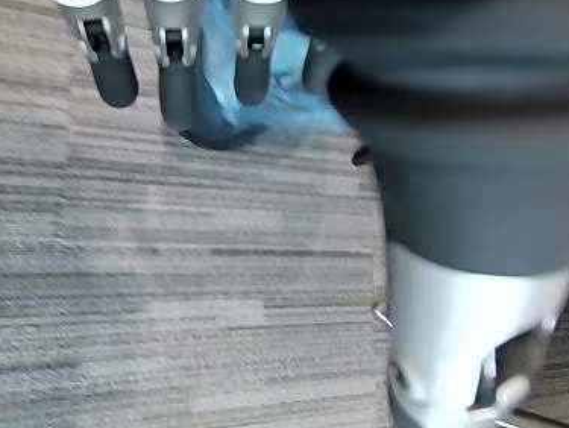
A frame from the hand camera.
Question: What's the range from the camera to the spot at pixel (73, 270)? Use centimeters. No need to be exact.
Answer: 52 cm.

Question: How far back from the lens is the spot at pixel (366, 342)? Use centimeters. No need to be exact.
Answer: 72 cm.

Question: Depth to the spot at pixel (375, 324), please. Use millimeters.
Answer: 735 mm.

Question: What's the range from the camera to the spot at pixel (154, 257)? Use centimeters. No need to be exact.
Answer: 57 cm.

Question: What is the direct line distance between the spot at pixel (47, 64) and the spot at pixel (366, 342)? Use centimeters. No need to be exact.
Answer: 59 cm.

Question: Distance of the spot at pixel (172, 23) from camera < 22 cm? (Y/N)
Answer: Y.

